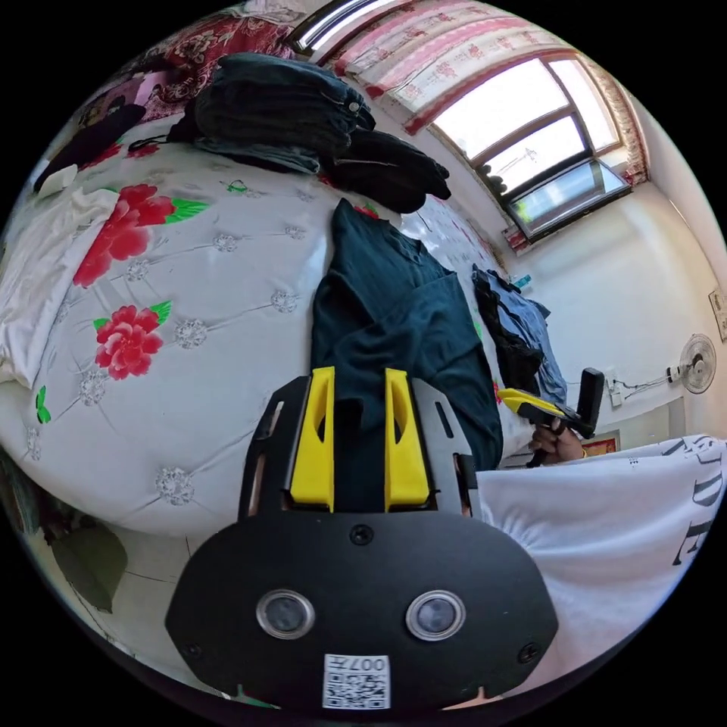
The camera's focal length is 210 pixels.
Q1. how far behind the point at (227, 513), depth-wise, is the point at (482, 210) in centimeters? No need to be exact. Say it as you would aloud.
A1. one hundred thirty-three centimetres

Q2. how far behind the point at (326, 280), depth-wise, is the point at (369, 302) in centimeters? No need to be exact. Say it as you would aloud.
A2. four centimetres

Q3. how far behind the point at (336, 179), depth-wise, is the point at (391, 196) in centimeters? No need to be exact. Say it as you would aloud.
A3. eight centimetres

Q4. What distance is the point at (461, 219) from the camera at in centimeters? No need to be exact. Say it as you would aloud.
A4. one hundred thirty-five centimetres

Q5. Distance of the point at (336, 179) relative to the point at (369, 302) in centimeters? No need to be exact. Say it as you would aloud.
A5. thirty-nine centimetres

